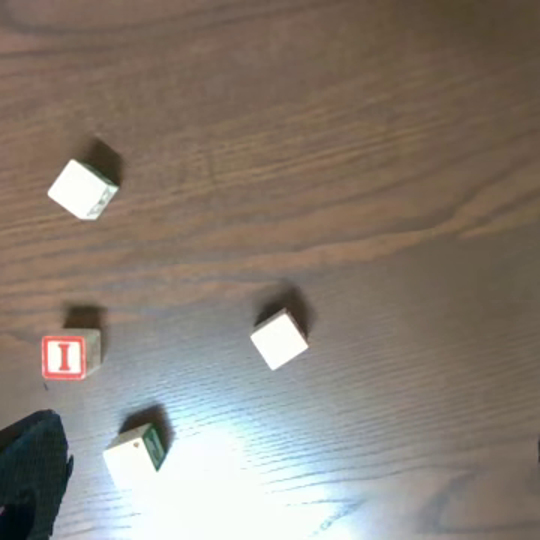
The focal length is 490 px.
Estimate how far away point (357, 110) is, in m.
0.363
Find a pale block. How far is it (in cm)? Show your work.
Position in the image: (278, 338)
Opposite edges: (267, 321), (292, 359)
Size in the image = √((292 - 267)² + (359 - 321)²) = 45 px
Real size ≈ 3.2 cm
Distance from the camera = focal length × real size / size in the image = 490 × 3.2 / 45 = 34.8 cm
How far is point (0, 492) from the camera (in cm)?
7.7
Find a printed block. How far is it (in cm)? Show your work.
Position in the image: (71, 353)
Opposite edges: (72, 330), (72, 380)
Size in the image = 380 - 330 = 50 px
Real size ≈ 3.5 cm
Distance from the camera = focal length × real size / size in the image = 490 × 3.5 / 50 = 34.3 cm
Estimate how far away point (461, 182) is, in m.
0.366
